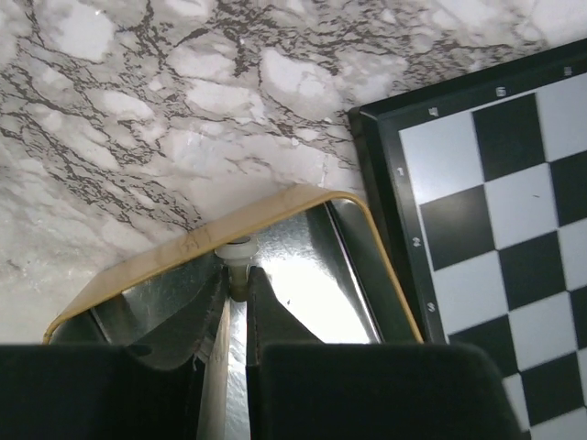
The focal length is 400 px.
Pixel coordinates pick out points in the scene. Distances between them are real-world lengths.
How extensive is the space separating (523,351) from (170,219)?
0.581 feet

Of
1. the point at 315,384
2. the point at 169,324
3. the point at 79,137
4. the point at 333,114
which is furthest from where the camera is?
the point at 333,114

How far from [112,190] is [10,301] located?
65 millimetres

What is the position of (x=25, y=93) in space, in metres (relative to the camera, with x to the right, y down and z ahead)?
(-0.107, -0.051, 0.149)

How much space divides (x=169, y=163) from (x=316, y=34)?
0.276 ft

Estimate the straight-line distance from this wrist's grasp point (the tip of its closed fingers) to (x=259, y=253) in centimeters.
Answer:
2.7

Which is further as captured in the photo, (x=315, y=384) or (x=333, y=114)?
(x=333, y=114)

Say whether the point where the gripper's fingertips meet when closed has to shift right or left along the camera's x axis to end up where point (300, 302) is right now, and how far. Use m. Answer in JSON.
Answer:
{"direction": "right", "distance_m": 0.023}

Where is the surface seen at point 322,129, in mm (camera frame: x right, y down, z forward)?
(12, -40, 178)

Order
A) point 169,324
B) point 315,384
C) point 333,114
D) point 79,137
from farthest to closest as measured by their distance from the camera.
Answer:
point 333,114, point 79,137, point 169,324, point 315,384

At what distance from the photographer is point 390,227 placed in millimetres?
176

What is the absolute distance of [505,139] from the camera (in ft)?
0.590

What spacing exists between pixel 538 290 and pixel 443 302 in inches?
1.90

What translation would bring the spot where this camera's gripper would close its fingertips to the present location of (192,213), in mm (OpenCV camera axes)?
(-24, -24, 22)

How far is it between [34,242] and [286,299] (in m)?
0.111

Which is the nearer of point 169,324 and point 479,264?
point 169,324

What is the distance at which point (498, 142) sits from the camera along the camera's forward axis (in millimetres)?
179

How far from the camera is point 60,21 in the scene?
0.488ft

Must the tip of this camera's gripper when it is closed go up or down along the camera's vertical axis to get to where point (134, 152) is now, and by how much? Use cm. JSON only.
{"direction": "up", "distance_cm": 4.9}

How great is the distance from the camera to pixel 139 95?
6.26 inches

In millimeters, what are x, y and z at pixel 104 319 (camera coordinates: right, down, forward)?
(-80, 42, 161)

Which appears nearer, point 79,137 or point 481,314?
point 79,137

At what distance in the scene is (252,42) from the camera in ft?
0.546

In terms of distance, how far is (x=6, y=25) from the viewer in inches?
5.69

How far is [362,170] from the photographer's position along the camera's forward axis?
181 millimetres

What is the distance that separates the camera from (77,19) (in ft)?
0.492

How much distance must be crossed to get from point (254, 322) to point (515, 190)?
0.146 meters
